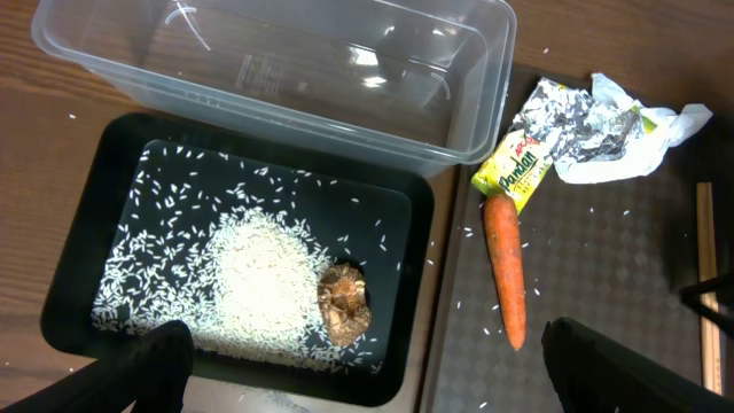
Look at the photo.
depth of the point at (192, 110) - 0.294 m
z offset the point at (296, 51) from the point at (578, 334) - 0.273 m
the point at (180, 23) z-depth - 0.350 m
